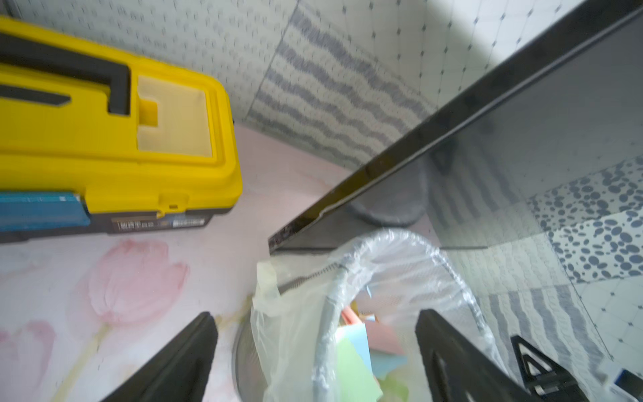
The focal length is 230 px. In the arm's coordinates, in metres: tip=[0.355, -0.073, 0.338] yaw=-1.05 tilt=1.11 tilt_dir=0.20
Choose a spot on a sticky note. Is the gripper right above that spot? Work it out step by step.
Sticky note: pixel (358, 384)
Where the gripper would land: (201, 337)
Gap right in the picture ≈ 0.122 m
Gap up in the picture ≈ -0.039 m
Picture right, in the arm's axes = (cos(yaw), sin(yaw)) = (cos(-1.05), sin(-1.05)) = (0.498, -0.867)
Picture up, in the arm's axes = (-sin(yaw), cos(yaw)) = (0.867, 0.498)
Move = gap right × picture right + gap up × picture up = 0.122 × (0.498, -0.867) + (-0.039) × (0.867, 0.498) = (0.027, -0.125) m
New position = tip + move = (0.355, -0.073) + (0.027, -0.125) = (0.382, -0.198) m
Distance to move = √(0.027² + (-0.125)²) = 0.128 m
Lined up (within 0.02 m)? 0.128 ≥ 0.02, so no
